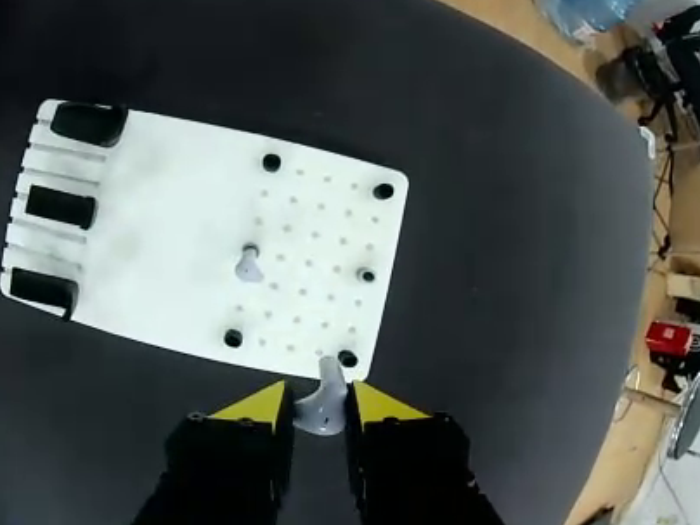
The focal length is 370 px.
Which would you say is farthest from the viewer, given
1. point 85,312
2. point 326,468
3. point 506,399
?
point 506,399

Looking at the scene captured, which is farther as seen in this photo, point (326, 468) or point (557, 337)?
point (557, 337)

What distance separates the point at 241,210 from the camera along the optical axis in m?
0.23

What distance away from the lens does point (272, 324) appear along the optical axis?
0.24 m

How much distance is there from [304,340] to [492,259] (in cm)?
16.5

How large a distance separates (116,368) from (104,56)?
24.2 centimetres

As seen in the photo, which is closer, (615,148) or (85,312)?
(85,312)

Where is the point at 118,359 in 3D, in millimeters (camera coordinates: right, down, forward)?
(-165, 71, 219)

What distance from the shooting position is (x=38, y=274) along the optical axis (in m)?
0.18

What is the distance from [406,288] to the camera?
26.9cm

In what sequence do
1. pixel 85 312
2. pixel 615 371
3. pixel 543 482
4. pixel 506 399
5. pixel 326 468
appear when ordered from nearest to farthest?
1. pixel 85 312
2. pixel 326 468
3. pixel 506 399
4. pixel 543 482
5. pixel 615 371

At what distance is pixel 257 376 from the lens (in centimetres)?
24.5

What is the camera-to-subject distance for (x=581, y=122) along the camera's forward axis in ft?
1.04

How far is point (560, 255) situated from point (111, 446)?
0.42 meters

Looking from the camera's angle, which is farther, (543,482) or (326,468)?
(543,482)

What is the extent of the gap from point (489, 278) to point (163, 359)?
25.8 cm

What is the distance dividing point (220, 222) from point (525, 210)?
0.820 feet

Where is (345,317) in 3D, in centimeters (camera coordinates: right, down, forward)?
(-0.3, 3.9, 25.4)

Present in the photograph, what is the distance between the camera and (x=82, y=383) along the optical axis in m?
0.21

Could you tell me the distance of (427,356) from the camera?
0.905 ft

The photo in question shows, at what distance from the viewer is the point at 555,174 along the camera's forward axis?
1.002ft

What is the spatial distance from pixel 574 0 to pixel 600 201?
1475 millimetres

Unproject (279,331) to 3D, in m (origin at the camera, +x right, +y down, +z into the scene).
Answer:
(-0.047, 0.047, 0.244)
